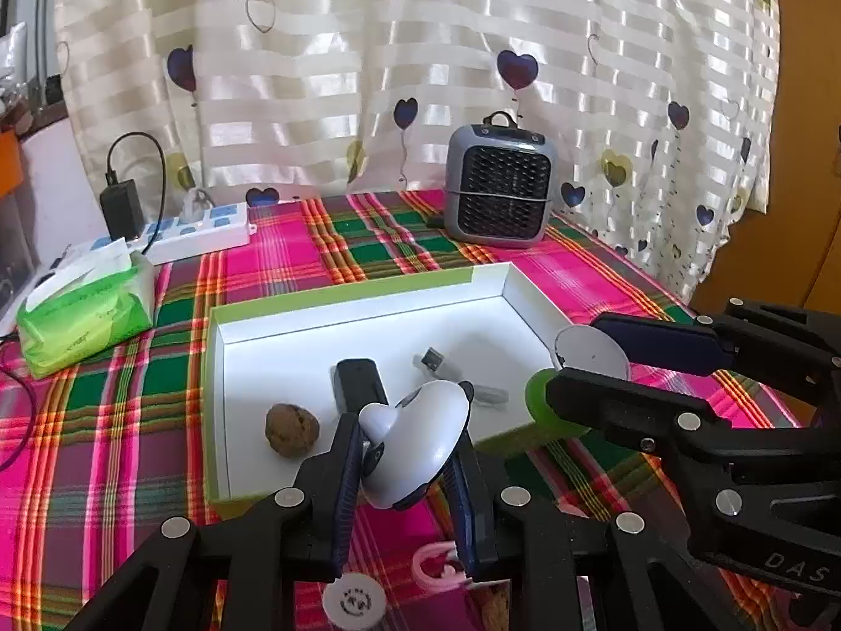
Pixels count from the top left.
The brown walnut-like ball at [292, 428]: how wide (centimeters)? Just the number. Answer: 3
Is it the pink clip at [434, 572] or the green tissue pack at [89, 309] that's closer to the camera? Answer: pink clip
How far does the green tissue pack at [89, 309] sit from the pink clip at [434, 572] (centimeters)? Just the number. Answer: 31
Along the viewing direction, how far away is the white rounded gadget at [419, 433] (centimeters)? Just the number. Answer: 10
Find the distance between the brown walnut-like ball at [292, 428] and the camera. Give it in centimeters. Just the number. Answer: 19
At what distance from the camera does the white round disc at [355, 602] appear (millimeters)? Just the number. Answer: 126
